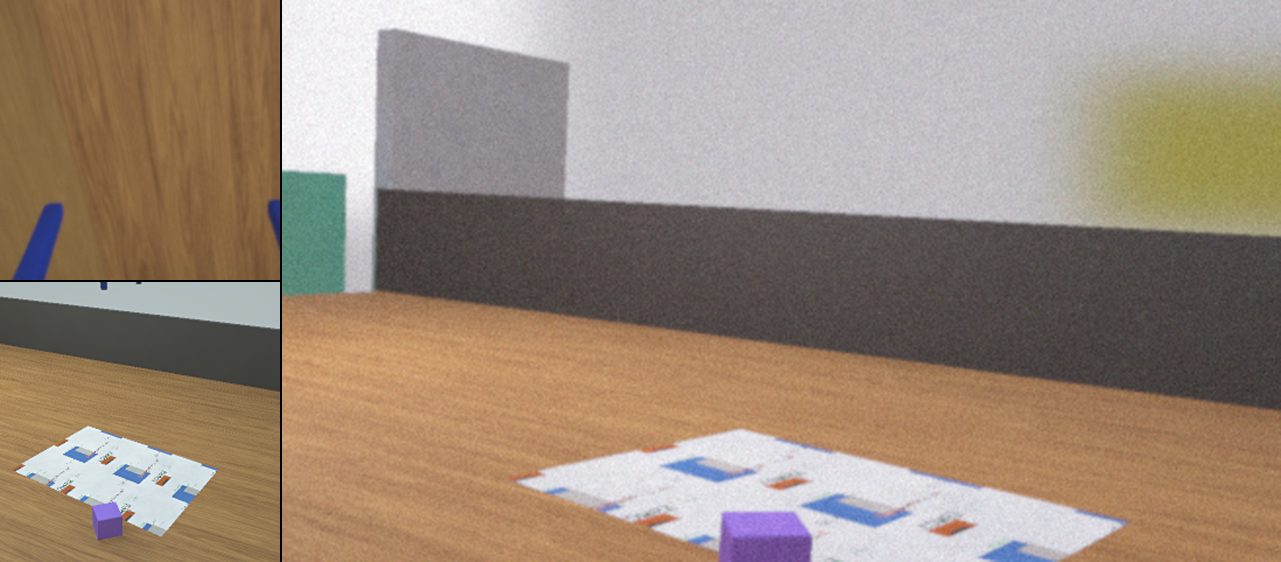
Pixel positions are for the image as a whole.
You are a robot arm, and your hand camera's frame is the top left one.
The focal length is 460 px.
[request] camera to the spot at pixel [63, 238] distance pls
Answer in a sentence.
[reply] Measured from the camera, the spot at pixel [63, 238] is 168.8cm away.
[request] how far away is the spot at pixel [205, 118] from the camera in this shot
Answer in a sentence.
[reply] The z-distance from the camera to the spot at pixel [205, 118] is 47.9cm.
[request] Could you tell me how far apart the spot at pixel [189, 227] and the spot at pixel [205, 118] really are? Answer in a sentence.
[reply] The direct distance between the spot at pixel [189, 227] and the spot at pixel [205, 118] works out to 15.3cm.
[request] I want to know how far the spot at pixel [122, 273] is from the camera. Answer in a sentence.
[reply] Looking through the camera, the spot at pixel [122, 273] is about 60.4cm away.
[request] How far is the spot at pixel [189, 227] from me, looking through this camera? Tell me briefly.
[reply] The spot at pixel [189, 227] sits 55.9cm from the camera.
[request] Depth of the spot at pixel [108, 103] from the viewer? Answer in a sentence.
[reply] Seen from the camera, the spot at pixel [108, 103] lies at a depth of 47.3cm.
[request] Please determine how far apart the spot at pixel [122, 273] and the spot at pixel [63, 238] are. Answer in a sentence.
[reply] The spot at pixel [63, 238] lies at a distance from the spot at pixel [122, 273] of about 112.9cm.
